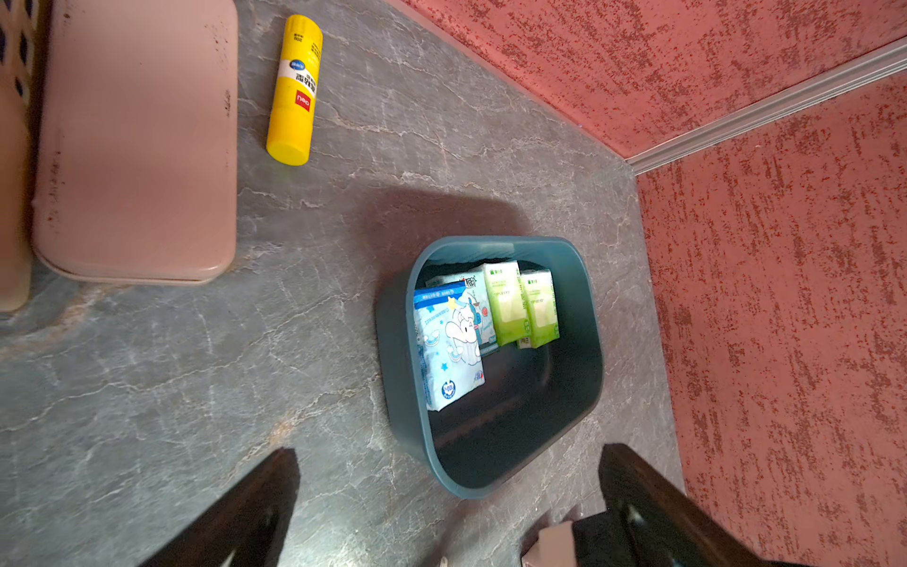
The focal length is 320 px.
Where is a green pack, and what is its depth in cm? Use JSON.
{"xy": [536, 284], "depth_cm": 34.5}
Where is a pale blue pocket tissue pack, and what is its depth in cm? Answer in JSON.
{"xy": [445, 317], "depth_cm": 21.6}
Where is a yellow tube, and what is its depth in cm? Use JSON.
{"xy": [300, 54], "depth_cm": 21.6}
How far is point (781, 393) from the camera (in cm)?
57.3
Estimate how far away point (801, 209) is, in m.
0.561
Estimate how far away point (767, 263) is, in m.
0.590
